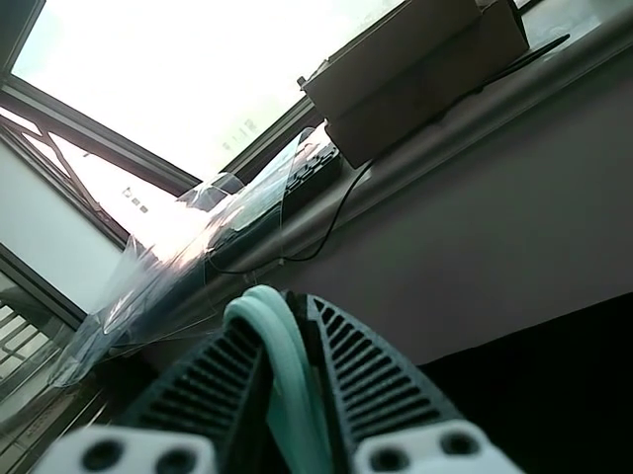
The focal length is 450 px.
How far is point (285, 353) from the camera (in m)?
0.113
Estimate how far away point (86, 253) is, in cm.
76.2
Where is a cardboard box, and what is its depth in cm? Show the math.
Position in the image: (493, 41)
Edges: (417, 64), (449, 106)
Apparent size = √((449 - 417)² + (106 - 64)²) = 53 px
Actual size ≈ 4.4 cm
Depth = focal length × actual size / apparent size = 450 × 4.4 / 53 = 37.4 cm
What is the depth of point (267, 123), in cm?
86.3
